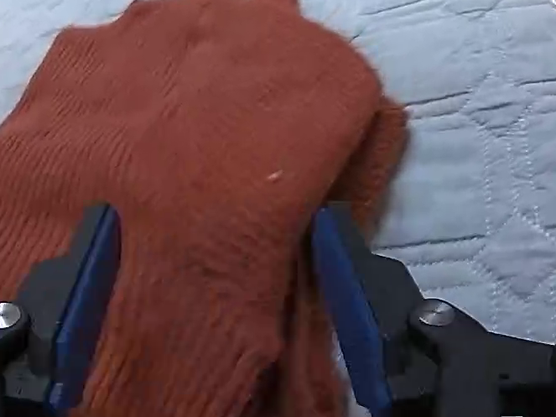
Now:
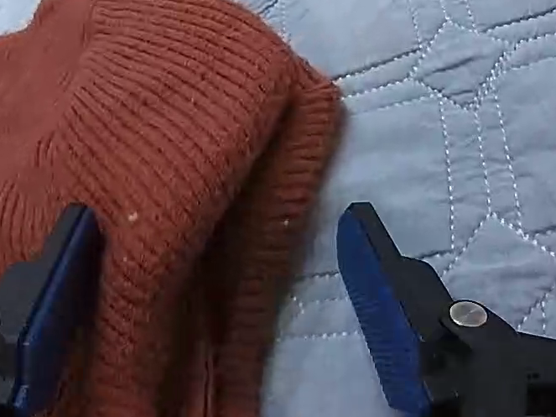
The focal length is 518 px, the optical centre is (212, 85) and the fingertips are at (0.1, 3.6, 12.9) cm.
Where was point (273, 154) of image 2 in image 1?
[363, 152]
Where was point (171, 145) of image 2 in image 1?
[286, 132]
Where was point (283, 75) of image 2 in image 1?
[374, 94]
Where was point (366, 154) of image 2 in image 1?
[426, 163]
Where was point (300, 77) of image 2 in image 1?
[382, 99]
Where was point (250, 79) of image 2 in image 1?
[353, 90]
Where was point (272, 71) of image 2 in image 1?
[368, 90]
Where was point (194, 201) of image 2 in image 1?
[302, 181]
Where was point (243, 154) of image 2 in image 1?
[345, 148]
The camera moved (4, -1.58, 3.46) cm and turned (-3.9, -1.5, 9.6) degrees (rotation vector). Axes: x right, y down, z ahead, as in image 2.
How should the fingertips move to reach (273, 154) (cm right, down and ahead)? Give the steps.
Match in image 1: (363, 152)
Lens distortion: small
With the camera's turn undone = (363, 152) rotated by (3.9, 1.5, -9.6) degrees = (383, 90)
Parallax in x = 383 - 273 = 110 px
Pixels from centre = 383 - 212 = 171 px
Depth = (focal length · move right - pixels from centre · move ahead) / parallax = (518 · 4 - 171 · 3.46) / 110 = (2072 - 591.66) / 110 = 1480.34 / 110 = 13.5 cm
Right of the camera = (x - centre x) · depth / focal length = (273 - 212) · 13.5 / 518 = 1.6 cm
Down from the camera = (y - centre y) · depth / focal length = (154 - 85) · 13.5 / 518 = 1.8 cm
Offset = (right, down, depth) - fingertips = (1.6, 1.8, 13.5) - (0.1, 3.6, 12.9) = (1.5, -1.8, 0.6) cm
Is that point where the fingertips would close? maybe
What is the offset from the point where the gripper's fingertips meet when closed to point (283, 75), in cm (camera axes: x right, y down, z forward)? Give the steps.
Match in image 1: (374, 94)
Lens distortion: small
With the camera's turn undone = (374, 94) rotated by (3.9, 1.5, -9.6) degrees = (386, 30)
Parallax in x = 386 - 283 = 103 px
Pixels from centre = 386 - 212 = 174 px
Depth = (focal length · move right - pixels from centre · move ahead) / parallax = (518 · 4 - 174 · 3.46) / 103 = (2072 - 602.04) / 103 = 1469.96 / 103 = 14.3 cm
Right of the camera = (x - centre x) · depth / focal length = (283 - 212) · 14.3 / 518 = 2.0 cm
Down from the camera = (y - centre y) · depth / focal length = (75 - 85) · 14.3 / 518 = -0.3 cm
Offset = (right, down, depth) - fingertips = (2.0, -0.3, 14.3) - (0.1, 3.6, 12.9) = (1.9, -3.9, 1.4) cm
Is that point where the fingertips would close? no
